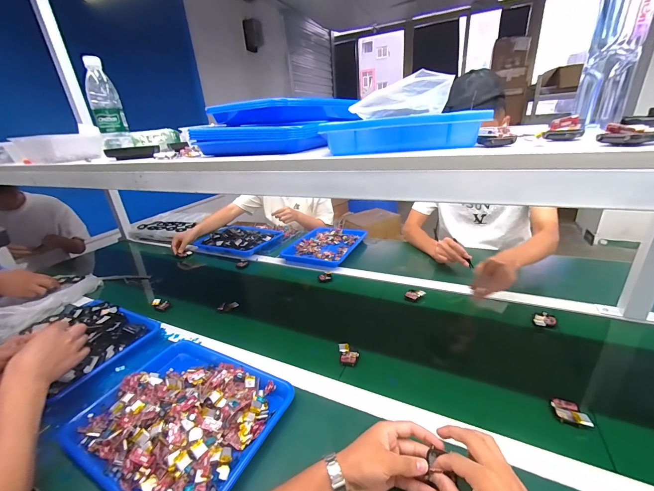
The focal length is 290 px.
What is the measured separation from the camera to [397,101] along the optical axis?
33.3 cm

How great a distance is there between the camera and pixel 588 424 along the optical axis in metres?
0.43

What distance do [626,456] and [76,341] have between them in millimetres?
877

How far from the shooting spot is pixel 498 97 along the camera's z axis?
2.596ft

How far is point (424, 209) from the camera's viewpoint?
3.607 ft

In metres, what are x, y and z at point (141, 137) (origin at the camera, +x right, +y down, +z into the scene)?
(-0.505, -0.294, 0.775)

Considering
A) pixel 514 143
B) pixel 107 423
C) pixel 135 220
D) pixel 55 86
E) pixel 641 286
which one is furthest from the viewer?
pixel 135 220

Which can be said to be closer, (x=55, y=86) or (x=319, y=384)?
(x=319, y=384)

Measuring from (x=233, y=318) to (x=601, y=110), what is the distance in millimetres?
921

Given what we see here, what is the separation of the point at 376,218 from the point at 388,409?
2.27 meters

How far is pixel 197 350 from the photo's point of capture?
0.65 m

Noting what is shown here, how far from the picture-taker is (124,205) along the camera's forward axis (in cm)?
117.1

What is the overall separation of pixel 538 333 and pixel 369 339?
79.3cm

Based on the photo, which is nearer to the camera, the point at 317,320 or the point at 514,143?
the point at 514,143

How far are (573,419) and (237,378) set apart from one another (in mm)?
560

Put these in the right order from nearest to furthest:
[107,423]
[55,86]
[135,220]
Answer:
[107,423] → [55,86] → [135,220]

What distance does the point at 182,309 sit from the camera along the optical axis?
82.3cm

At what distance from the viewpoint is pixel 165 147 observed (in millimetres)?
869

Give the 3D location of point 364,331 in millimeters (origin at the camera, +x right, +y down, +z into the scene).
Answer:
(174, 405, 1341)

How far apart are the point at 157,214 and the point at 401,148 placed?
4.490ft

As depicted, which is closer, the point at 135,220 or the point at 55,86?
the point at 55,86

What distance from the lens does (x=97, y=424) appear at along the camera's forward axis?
49.1cm

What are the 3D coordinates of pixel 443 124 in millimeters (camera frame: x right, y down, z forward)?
(147, -152, 360)
